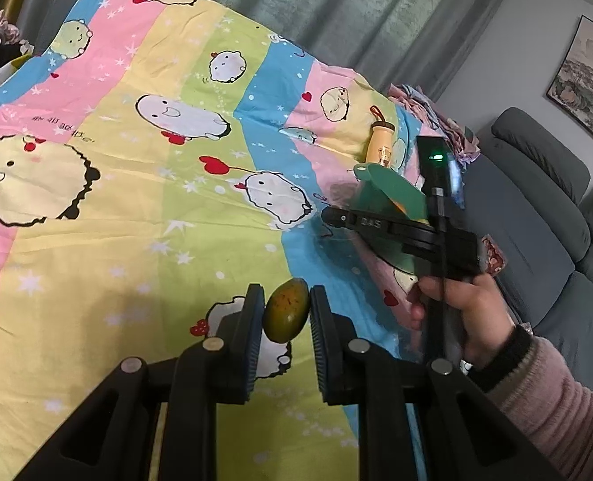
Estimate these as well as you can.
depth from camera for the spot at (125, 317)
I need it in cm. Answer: ~14.2 cm
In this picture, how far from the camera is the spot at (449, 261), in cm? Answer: ~18.7 cm
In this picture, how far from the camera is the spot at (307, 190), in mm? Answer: ~409 mm
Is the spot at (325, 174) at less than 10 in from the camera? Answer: nope
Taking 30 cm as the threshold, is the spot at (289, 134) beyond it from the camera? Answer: yep
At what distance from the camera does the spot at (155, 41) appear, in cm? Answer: ~35.5 cm
